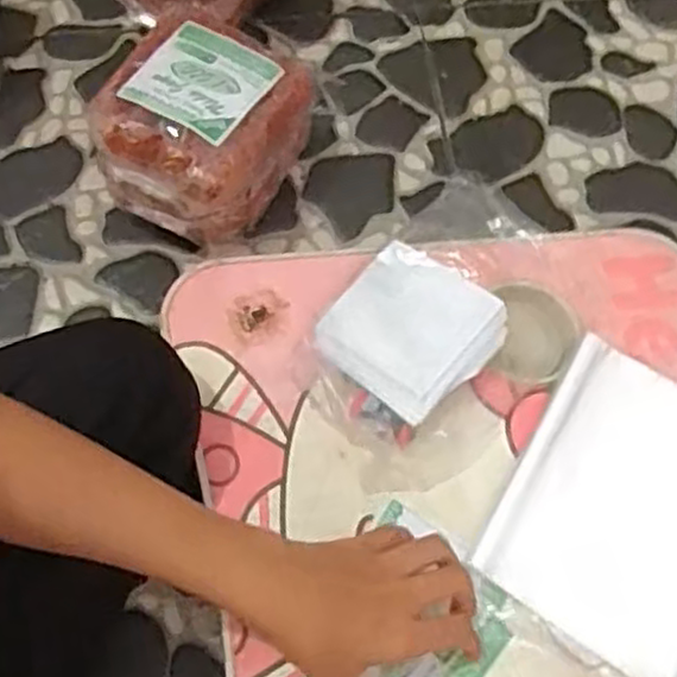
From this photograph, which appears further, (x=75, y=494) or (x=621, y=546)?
(x=621, y=546)

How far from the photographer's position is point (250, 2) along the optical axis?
71.3 centimetres

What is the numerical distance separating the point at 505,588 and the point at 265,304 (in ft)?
0.771

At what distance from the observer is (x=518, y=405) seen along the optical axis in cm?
58.9

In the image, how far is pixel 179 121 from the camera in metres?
0.557

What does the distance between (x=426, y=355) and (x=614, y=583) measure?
0.559 feet

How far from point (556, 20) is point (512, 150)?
0.498 feet

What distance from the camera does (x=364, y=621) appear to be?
45.3 centimetres

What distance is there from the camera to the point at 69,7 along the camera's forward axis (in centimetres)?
72.0

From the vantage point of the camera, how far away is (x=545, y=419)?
585 mm

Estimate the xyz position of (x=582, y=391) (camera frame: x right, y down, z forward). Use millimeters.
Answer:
(160, 32, 590)

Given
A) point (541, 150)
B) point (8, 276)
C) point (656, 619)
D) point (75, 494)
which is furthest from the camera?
point (541, 150)

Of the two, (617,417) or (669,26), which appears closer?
(617,417)

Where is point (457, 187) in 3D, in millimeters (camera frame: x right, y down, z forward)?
(87, -113, 618)

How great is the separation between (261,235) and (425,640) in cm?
31.8

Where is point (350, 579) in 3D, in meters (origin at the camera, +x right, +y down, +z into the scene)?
(0.004, 0.125, 0.466)

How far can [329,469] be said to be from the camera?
56.5 cm

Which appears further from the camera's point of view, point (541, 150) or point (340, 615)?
point (541, 150)

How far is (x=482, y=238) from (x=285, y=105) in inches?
6.99

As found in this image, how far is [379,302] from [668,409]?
0.196m

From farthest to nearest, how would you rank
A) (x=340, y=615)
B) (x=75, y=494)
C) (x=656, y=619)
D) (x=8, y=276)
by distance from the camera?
(x=8, y=276)
(x=656, y=619)
(x=340, y=615)
(x=75, y=494)

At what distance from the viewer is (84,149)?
2.246ft

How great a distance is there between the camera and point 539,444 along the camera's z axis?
0.579 meters
